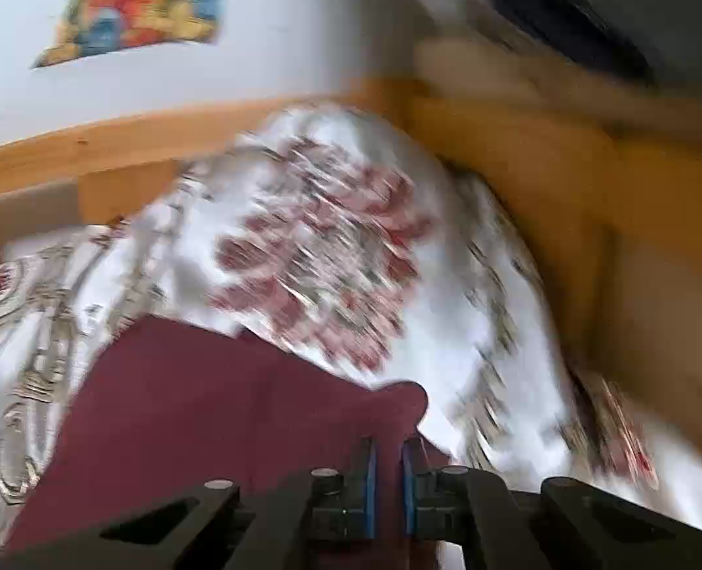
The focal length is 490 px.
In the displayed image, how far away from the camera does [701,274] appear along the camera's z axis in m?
0.205

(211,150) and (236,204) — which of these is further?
(211,150)

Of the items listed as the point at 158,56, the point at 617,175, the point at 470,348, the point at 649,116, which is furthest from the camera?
the point at 158,56

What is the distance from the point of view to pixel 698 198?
181 millimetres

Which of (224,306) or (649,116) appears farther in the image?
(224,306)

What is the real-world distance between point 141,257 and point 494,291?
0.279 m

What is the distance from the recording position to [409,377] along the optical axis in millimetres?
281

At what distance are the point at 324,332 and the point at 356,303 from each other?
0.029 m

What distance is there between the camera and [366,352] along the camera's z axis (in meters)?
0.293

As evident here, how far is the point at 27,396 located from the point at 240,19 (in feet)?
1.529

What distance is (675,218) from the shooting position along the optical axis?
7.75 inches

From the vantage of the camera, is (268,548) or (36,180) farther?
(36,180)

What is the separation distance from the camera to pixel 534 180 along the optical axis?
30.6 centimetres

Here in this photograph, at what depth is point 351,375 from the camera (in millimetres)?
284

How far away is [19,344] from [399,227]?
0.312 m

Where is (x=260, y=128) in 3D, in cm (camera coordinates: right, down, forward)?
(-8.3, -14.2, 42.2)

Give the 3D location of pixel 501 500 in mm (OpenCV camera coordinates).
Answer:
(27, 39, 80)

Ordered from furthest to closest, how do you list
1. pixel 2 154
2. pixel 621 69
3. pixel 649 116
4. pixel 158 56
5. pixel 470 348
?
pixel 158 56 → pixel 2 154 → pixel 470 348 → pixel 649 116 → pixel 621 69

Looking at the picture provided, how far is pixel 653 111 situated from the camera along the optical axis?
0.669ft

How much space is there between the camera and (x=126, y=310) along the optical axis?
341mm

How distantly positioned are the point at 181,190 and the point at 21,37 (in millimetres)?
341

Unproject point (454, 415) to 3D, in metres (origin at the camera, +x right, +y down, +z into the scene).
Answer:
(0.056, 0.071, 0.255)

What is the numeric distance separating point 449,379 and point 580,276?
0.108 meters
